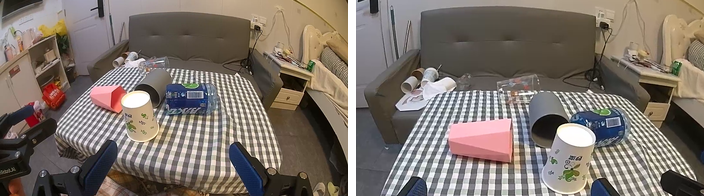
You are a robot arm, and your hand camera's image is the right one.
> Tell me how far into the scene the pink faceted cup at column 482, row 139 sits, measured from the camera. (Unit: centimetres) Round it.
Around 29 cm.
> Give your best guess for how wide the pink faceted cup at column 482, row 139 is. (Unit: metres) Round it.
About 0.06 m across.
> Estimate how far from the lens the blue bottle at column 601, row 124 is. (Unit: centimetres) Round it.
It's roughly 31 cm from the lens.
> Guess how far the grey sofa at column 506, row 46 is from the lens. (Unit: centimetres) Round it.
Maybe 116 cm.
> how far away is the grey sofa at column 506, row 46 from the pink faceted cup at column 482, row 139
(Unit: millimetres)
It's about 998 mm.
